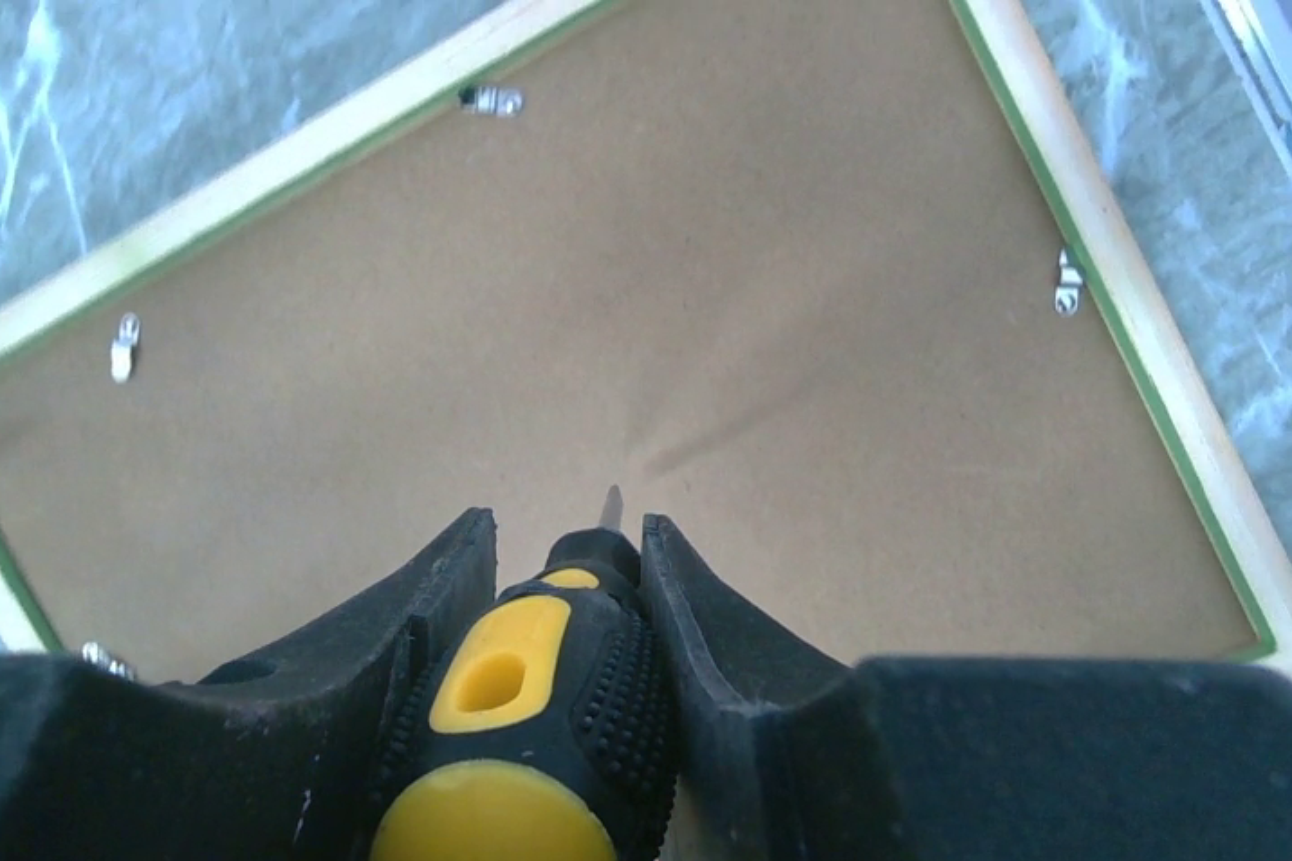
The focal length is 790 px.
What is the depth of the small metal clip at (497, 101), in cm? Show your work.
True size ~ 2.2 cm
Endpoints: (461, 101), (522, 101)
Apparent size = 522 - 461 = 61 px
Distance from the camera = focal length * true size / apparent size = 790 * 2.2 / 61 = 28.5 cm
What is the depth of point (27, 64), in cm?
30.1
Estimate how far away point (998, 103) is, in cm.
26.9
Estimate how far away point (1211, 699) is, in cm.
3.3
